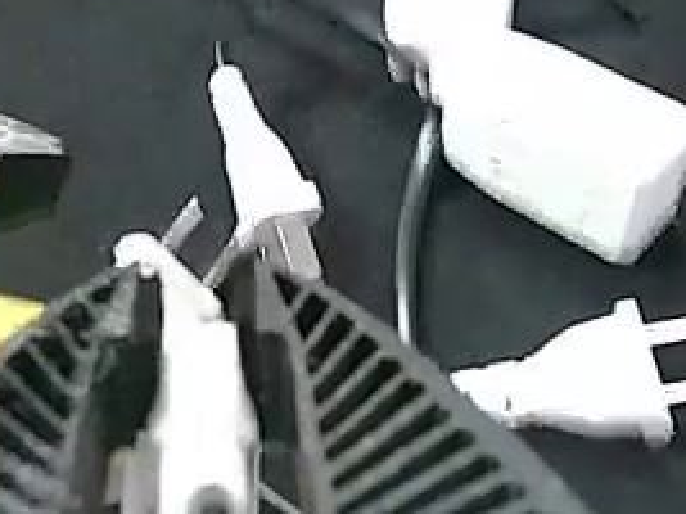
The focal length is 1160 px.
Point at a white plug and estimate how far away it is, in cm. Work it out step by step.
Location: (589, 384)
Endpoints: (577, 325), (625, 436)
Size in pixels = sqrt((625 - 577)^2 + (436 - 325)^2) = 121 px
Physical size ≈ 2.2 cm
Distance from the camera = focal length * physical size / size in pixels = 1160 * 2.2 / 121 = 21.1 cm
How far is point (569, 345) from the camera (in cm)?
22.4
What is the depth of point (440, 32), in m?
0.272
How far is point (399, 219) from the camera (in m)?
0.261
